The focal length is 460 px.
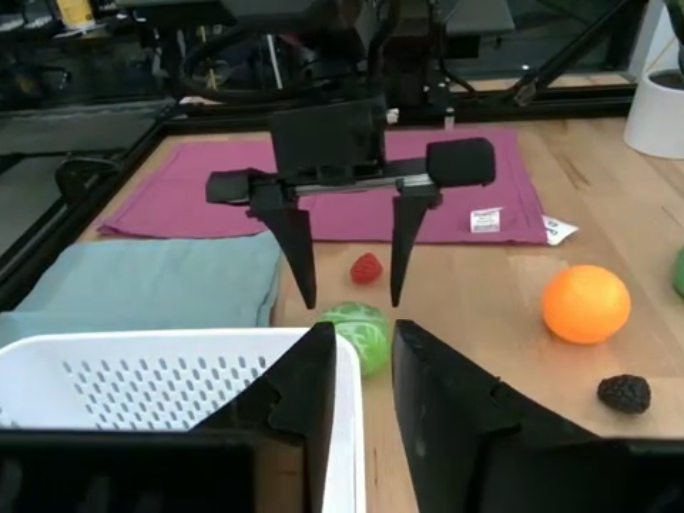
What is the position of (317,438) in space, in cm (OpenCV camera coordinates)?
(-0.4, 2.6, 6.6)

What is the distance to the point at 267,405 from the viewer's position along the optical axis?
64 mm

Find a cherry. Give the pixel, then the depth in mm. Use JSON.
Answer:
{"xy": [365, 268], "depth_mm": 387}

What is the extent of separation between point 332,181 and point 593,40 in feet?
1.561

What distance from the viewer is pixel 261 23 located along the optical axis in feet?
0.741

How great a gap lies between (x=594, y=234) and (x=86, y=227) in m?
0.513

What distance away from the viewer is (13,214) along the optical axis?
7.268 ft

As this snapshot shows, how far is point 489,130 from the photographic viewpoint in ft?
2.023

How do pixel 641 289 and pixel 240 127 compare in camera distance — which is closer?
pixel 641 289

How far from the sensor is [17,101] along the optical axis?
3269mm

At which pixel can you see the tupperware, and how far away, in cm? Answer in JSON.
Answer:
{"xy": [120, 392], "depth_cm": 25.8}

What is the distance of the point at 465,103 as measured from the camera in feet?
2.118

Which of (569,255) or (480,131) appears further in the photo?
(480,131)

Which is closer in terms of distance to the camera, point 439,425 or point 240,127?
point 439,425

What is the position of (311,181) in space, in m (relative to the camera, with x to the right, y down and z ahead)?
(-0.021, -0.050, 0.309)

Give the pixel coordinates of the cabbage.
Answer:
[359, 335]

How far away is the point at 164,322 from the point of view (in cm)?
36.3

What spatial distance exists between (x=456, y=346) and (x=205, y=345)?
18.1 centimetres

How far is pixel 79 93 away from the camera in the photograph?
3298 mm

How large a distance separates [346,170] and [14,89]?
3957 millimetres
